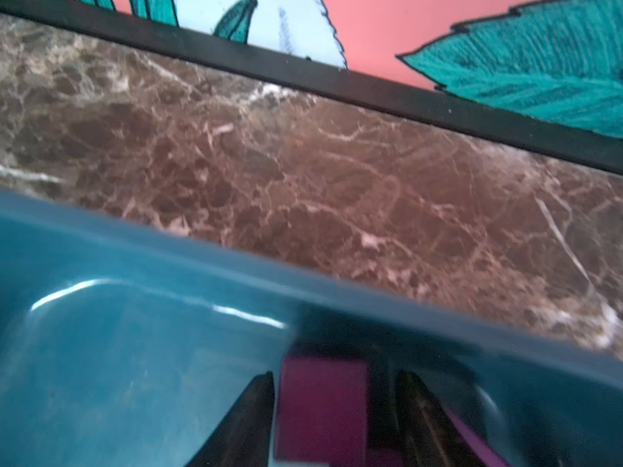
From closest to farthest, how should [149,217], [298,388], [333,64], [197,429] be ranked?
[298,388], [197,429], [149,217], [333,64]

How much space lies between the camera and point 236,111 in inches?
5.70

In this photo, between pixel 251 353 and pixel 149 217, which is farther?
pixel 149 217

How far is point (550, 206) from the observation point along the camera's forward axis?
12.5 centimetres

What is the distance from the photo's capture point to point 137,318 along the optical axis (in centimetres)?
11.9

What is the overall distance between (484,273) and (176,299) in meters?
0.14

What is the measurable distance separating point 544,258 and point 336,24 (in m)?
0.16

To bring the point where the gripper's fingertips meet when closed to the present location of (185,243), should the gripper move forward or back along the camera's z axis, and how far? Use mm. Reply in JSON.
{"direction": "back", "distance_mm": 31}

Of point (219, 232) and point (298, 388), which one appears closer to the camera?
point (298, 388)

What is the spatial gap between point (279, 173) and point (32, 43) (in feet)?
0.51

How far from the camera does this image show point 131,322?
11.9cm

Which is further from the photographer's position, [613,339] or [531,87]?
[531,87]

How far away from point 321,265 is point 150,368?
8.3cm

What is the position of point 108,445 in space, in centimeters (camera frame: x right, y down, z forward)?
(-8.1, 7.9, 10.9)

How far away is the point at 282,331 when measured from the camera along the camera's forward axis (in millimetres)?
115

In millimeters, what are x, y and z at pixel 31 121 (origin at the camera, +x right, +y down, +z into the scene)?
(-146, -54, 150)

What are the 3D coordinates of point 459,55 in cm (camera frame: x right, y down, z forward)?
(8.5, -9.5, 14.6)

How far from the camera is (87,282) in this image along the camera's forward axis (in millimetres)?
122

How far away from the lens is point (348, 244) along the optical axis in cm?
12.6

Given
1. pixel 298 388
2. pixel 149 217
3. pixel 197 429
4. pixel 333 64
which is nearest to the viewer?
pixel 298 388

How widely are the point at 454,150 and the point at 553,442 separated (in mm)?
120

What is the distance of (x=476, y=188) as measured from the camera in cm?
12.9

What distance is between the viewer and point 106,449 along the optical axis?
0.358 ft

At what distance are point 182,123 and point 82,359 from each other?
0.11 m

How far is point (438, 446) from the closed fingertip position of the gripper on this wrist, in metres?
0.04

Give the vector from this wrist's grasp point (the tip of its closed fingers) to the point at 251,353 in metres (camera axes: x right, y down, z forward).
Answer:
(-0.033, -0.004, 0.021)

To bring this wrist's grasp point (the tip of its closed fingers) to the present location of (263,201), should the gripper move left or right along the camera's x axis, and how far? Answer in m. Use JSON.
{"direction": "left", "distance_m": 0.032}
